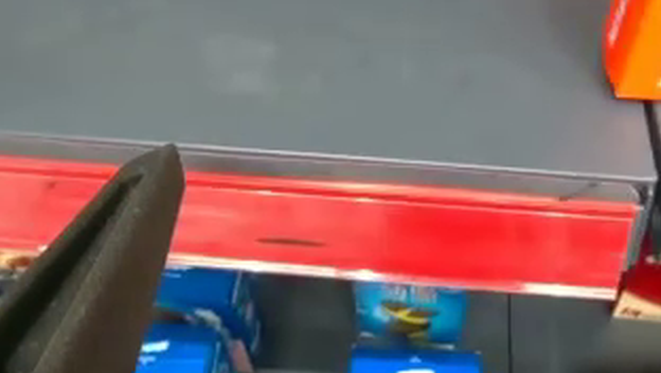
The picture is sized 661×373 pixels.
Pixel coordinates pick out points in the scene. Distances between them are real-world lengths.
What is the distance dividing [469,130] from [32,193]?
0.153 m

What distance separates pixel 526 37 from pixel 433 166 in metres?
0.075

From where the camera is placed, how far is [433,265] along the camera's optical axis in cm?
23.4

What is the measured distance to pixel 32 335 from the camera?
0.283 feet

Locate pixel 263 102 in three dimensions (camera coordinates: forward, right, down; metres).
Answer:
(0.249, -0.023, -0.030)

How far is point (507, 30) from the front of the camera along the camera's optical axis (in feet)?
0.860

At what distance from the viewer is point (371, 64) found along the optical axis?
10.09 inches

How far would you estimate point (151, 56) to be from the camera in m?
0.270

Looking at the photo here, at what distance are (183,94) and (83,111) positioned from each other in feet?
0.114

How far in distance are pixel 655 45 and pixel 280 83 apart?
12.9cm

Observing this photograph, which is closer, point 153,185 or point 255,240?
point 153,185

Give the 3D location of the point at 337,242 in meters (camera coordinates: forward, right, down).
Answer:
(0.236, 0.003, 0.019)

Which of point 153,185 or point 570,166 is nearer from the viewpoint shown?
point 153,185

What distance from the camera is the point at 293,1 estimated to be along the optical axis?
0.285 metres

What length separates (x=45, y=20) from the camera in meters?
0.290

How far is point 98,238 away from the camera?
0.328 ft

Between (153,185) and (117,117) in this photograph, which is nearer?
(153,185)

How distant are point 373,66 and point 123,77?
92mm

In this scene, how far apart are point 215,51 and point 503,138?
11.5 centimetres

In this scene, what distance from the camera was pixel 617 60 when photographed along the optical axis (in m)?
0.225

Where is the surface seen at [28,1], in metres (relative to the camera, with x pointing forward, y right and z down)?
(0.299, -0.123, -0.076)
